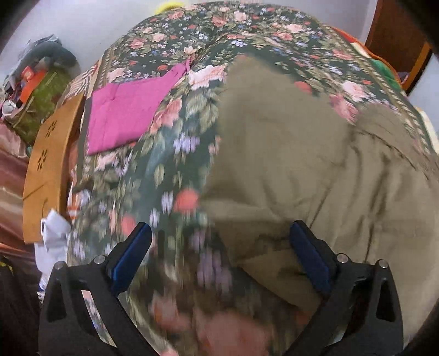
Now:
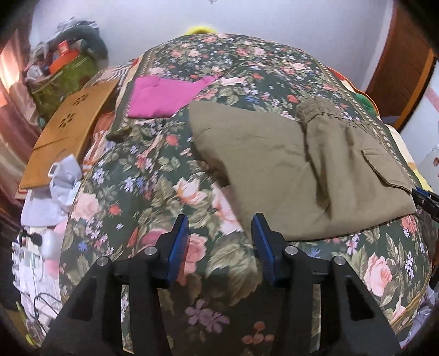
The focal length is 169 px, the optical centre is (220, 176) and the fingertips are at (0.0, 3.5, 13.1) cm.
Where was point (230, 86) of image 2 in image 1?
[201, 91]
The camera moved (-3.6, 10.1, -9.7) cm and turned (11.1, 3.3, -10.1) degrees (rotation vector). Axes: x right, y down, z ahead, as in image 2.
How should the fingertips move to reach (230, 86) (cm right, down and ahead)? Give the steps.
Match in image 1: (201, 91)
Lens distortion: too large to triangulate
Depth ≈ 28.3 cm
Right of the camera ≈ 1.9 cm
Down from the camera ≈ -16.8 cm
Offset = (right, down, depth) - fingertips = (1.9, -16.8, 28.3) - (0.0, 3.5, 13.1) = (1.9, -20.3, 15.2) cm
Is that point where the fingertips would close? no
